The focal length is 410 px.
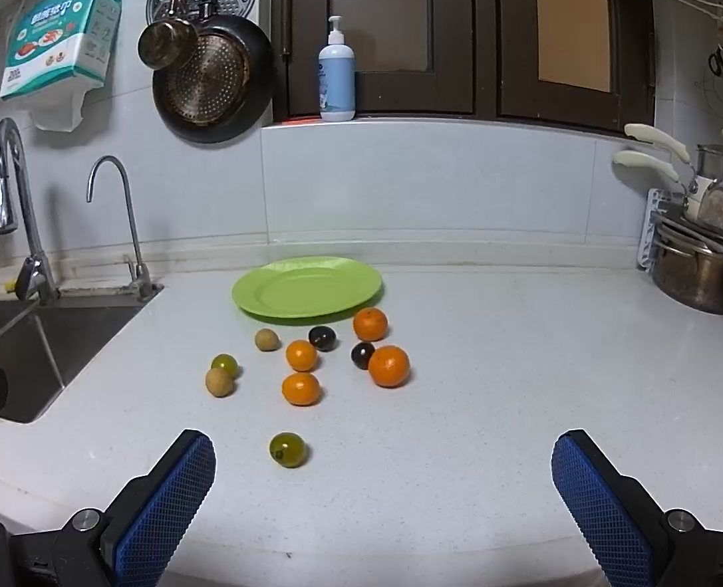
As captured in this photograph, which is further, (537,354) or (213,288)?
(213,288)

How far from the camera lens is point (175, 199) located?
685 millimetres

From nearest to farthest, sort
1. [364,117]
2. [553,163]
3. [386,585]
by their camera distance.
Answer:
[386,585] < [553,163] < [364,117]

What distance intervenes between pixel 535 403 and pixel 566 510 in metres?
0.13

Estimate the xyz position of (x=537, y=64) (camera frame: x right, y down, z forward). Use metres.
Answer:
(0.317, -0.427, 0.620)

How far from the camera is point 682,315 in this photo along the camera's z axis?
0.51m

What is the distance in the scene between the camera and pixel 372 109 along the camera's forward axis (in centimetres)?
67.8

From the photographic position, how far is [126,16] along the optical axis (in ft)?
1.76

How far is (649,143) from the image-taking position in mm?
602

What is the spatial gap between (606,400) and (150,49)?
2.497 ft

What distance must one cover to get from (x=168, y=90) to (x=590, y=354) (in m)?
0.73

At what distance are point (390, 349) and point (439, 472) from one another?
0.445ft

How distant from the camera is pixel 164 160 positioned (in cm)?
65.5

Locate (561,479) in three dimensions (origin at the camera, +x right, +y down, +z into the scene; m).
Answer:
(0.055, 0.052, 0.095)

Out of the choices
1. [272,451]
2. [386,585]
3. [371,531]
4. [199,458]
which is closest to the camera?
[199,458]

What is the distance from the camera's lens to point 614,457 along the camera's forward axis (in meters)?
0.28

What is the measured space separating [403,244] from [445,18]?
427 millimetres

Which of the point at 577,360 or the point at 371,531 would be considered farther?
the point at 577,360

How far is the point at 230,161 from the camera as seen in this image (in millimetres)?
656

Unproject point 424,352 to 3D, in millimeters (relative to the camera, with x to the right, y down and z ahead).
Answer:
(70, 65, 451)

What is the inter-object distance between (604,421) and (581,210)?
1.557 ft

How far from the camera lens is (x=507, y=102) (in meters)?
0.66

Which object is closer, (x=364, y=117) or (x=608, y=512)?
(x=608, y=512)
